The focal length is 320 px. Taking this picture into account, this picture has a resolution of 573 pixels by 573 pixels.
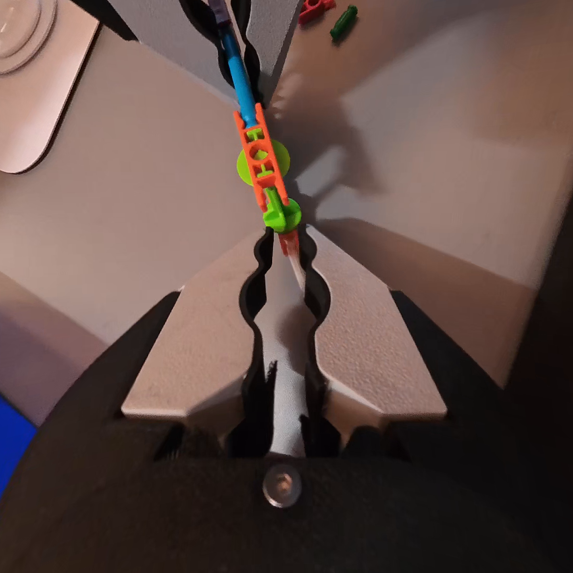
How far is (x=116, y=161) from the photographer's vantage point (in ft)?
0.663

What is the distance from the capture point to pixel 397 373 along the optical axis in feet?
0.238

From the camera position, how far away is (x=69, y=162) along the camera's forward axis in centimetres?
21.4

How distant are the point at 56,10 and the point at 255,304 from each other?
0.993 feet

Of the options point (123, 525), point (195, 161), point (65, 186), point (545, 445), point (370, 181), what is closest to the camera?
point (123, 525)

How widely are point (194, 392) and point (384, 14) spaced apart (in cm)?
20.4

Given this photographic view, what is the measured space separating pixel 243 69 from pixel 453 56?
0.108m

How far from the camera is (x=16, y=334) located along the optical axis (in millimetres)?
210

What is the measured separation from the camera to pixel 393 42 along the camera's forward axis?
6.17 inches

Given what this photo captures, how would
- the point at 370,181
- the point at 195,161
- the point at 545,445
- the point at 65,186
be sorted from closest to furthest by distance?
the point at 545,445 → the point at 370,181 → the point at 195,161 → the point at 65,186

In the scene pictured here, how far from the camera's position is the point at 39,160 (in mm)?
223

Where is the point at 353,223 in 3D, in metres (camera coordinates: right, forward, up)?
(0.033, 0.155, 0.032)

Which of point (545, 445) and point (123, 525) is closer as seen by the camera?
point (123, 525)

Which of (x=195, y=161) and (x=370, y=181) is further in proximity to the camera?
(x=195, y=161)

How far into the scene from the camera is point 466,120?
0.143 m

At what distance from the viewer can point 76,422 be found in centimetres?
6.4

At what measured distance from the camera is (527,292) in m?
0.132

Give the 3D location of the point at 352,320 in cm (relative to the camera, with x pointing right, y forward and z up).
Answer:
(1.7, 8.5, -0.8)

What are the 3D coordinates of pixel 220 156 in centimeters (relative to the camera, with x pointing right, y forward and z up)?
(-3.8, 18.0, 7.7)

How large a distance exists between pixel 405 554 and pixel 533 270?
5.08 inches

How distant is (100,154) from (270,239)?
160 mm

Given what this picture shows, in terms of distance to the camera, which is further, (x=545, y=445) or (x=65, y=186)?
(x=65, y=186)

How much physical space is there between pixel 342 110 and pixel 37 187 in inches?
8.44
